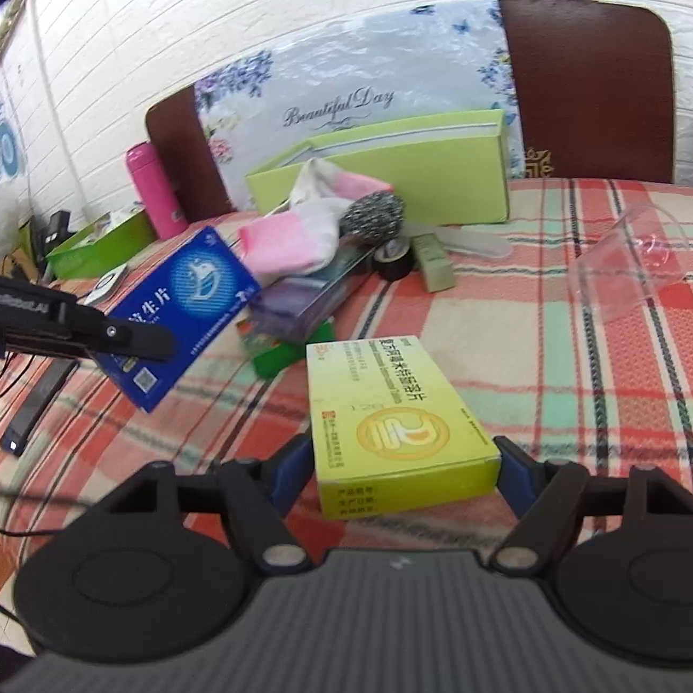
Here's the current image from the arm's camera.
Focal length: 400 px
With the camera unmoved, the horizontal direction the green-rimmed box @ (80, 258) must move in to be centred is right.
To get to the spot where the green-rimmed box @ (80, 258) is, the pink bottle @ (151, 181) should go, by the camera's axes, 17 cm left, 13 cm down and 0 cm back.
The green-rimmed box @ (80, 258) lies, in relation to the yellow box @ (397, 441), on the left side of it in the image.
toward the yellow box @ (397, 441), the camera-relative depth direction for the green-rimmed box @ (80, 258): closer
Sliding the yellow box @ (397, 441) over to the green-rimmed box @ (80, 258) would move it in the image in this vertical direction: up.
